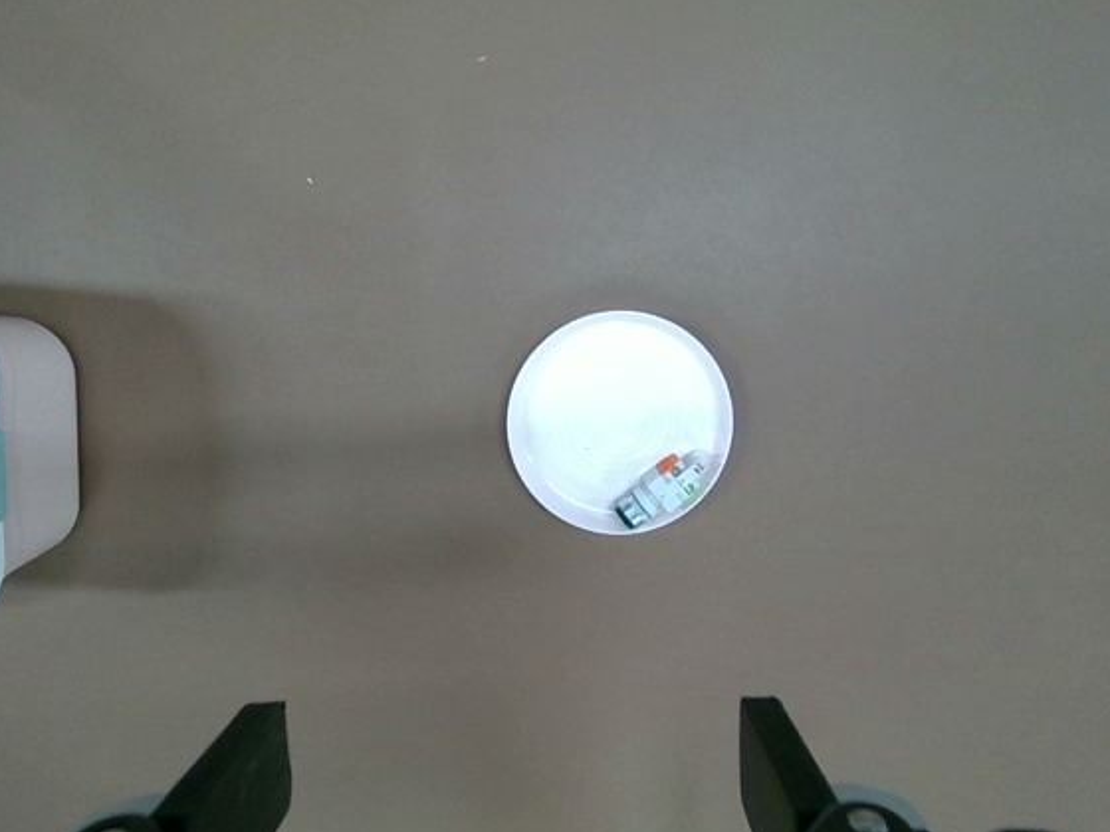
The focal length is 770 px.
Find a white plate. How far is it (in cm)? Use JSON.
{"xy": [621, 391], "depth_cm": 63.2}
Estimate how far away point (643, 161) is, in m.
0.610
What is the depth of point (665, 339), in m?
0.623
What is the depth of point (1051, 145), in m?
0.607
